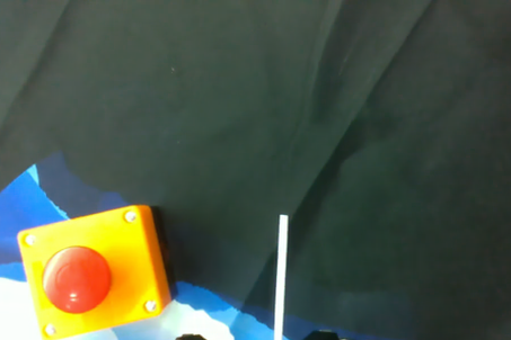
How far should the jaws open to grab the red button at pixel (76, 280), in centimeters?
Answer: 3.8
